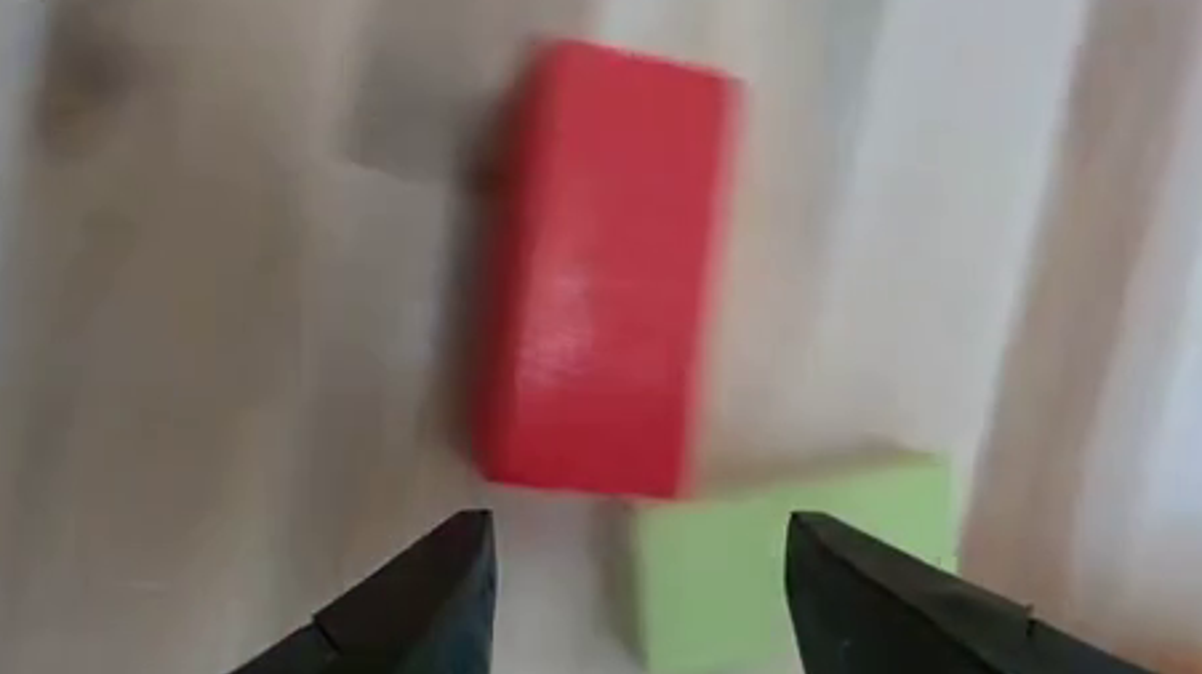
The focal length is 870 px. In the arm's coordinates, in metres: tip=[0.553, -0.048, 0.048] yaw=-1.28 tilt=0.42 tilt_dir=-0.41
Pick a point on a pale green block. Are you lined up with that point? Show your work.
Pale green block: at (707, 542)
Spot straight below the gripper: (559, 497)
Error right in the picture ≈ 0.021 m
Error up in the picture ≈ -0.006 m
Picture right, in the arm's axes = (cos(yaw), sin(yaw)) = (cos(-1.28), sin(-1.28)) = (0.287, -0.958)
Picture up, in the arm's axes = (-sin(yaw), cos(yaw)) = (0.958, 0.287)
Move = error right × picture right + error up × picture up = 0.021 × (0.287, -0.958) + (-0.006) × (0.958, 0.287) = (0.000, -0.022) m
Target = tip + move = (0.553, -0.048) + (0.000, -0.022) = (0.553, -0.070) m
Distance to move = √(0.000² + (-0.022)²) = 0.022 m
Lined up (within 0.02 m)? 0.022 ≥ 0.02, so no
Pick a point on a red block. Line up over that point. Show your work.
Red block: at (606, 214)
Spot straight below the gripper: (559, 497)
Error right in the picture ≈ -0.003 m
Error up in the picture ≈ 0.044 m
Picture right, in the arm's axes = (cos(yaw), sin(yaw)) = (cos(-1.28), sin(-1.28)) = (0.287, -0.958)
Picture up, in the arm's axes = (-sin(yaw), cos(yaw)) = (0.958, 0.287)
Move = error right × picture right + error up × picture up = -0.003 × (0.287, -0.958) + 0.044 × (0.958, 0.287) = (0.041, 0.016) m
Target = tip + move = (0.553, -0.048) + (0.041, 0.016) = (0.594, -0.032) m
Distance to move = √(0.041² + 0.016²) = 0.044 m
Lined up to begin with (within 0.02 m)? 0.044 ≥ 0.02, so no
